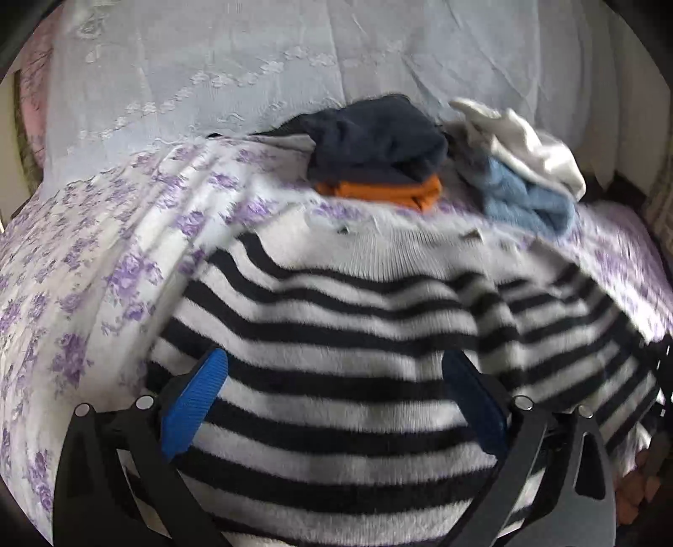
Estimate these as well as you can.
Quick check: how far is the point at <352, 267> from the blue fleece located at <526, 206>, in mm? No need to be exact.
Answer: Just about 271 millimetres.
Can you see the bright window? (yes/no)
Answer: no
At what distance from the camera does the black-and-grey striped knit sweater located at <337, 349> appear, in mm? No need to be exact.
Answer: 135 millimetres.
